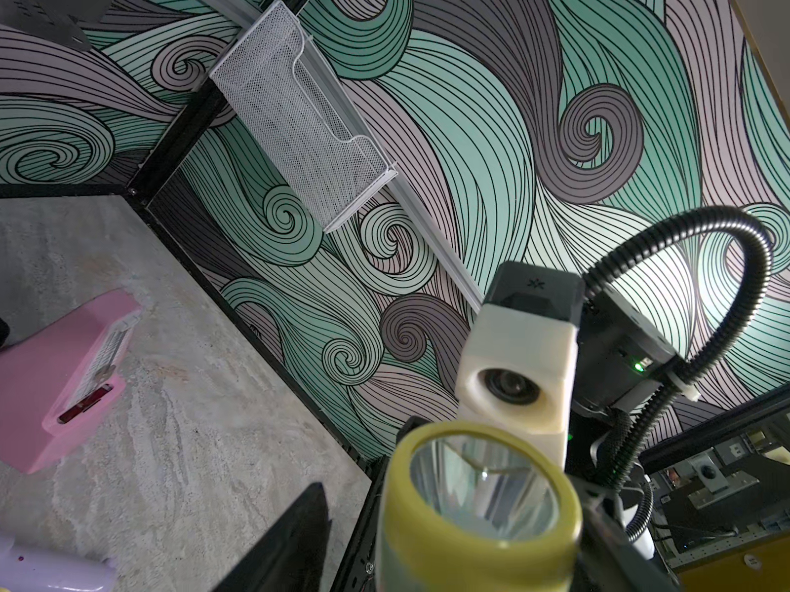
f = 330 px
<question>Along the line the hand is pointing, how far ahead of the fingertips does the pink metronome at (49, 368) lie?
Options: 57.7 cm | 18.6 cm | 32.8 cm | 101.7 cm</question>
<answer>18.6 cm</answer>
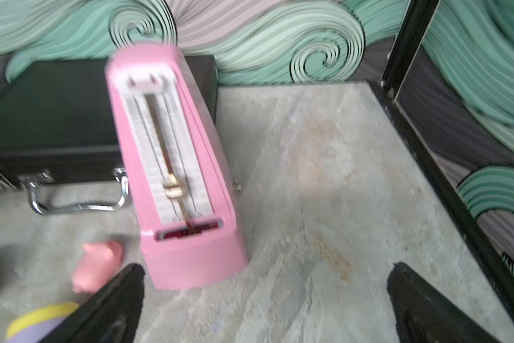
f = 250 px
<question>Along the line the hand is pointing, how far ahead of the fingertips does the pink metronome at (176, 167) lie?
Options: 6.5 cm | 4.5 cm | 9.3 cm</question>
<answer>9.3 cm</answer>
